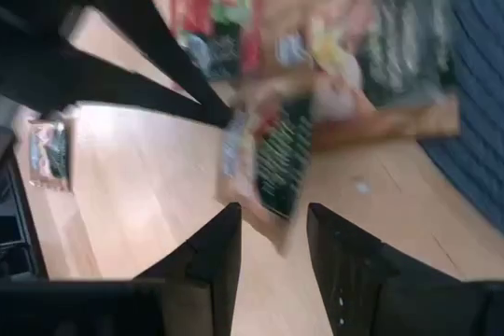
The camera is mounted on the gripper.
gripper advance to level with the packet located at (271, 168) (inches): 0.7
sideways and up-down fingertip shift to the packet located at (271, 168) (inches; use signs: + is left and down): (+0.1, -0.5)
